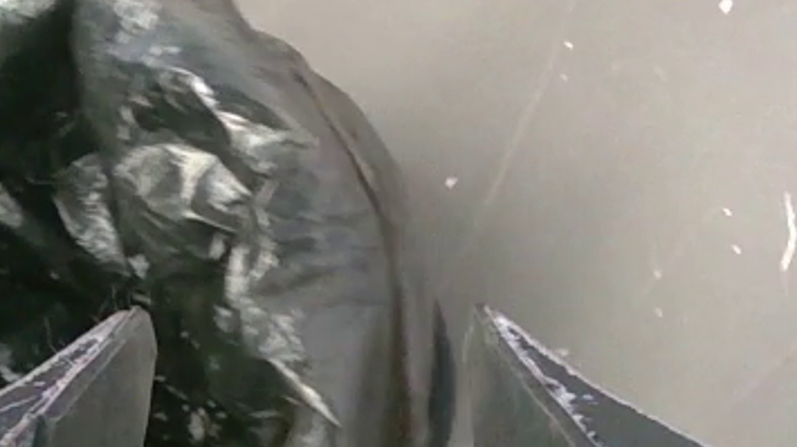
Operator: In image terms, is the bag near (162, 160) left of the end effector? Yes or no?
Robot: Yes
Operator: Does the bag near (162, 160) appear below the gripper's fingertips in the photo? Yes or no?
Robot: No.
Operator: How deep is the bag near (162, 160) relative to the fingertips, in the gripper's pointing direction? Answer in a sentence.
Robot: Ignoring sideways offset, the bag near (162, 160) is ahead of the fingertips along the gripper's axis by 10.1 centimeters.
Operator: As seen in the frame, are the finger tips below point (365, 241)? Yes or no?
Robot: Yes.
